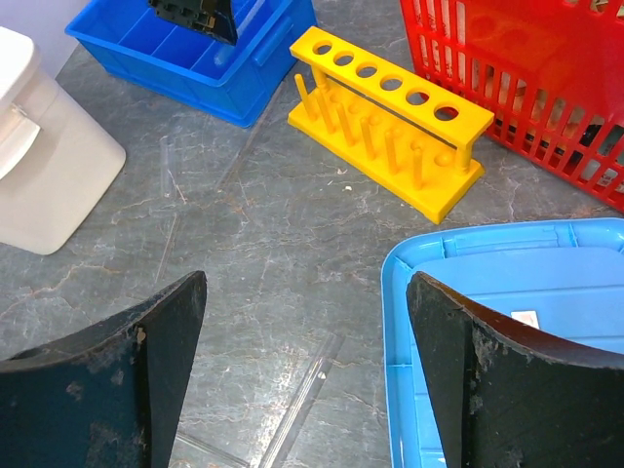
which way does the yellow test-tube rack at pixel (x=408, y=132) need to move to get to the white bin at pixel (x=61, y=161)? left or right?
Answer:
Left
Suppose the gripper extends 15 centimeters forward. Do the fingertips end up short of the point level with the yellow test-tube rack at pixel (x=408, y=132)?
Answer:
Yes
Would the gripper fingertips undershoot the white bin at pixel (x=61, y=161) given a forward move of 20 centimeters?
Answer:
Yes
